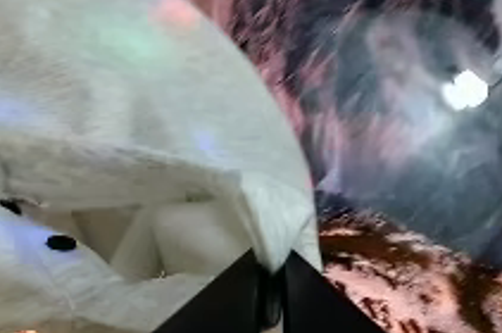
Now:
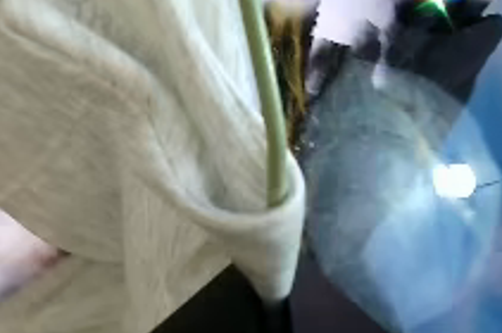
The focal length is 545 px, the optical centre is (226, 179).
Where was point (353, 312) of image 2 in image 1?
on the gripper
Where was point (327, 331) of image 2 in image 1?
on the gripper
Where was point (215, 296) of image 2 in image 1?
on the gripper
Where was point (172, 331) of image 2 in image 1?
on the gripper
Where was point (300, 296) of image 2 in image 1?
on the gripper
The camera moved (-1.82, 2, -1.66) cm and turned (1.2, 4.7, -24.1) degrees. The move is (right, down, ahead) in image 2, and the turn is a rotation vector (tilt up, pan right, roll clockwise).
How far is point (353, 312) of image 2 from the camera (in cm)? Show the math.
Same point in image 1: it moves with the camera, so can't triangulate
Depth ≈ 11.8 cm
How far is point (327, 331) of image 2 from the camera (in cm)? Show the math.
Same point in image 1: it moves with the camera, so can't triangulate
Depth ≈ 11.0 cm
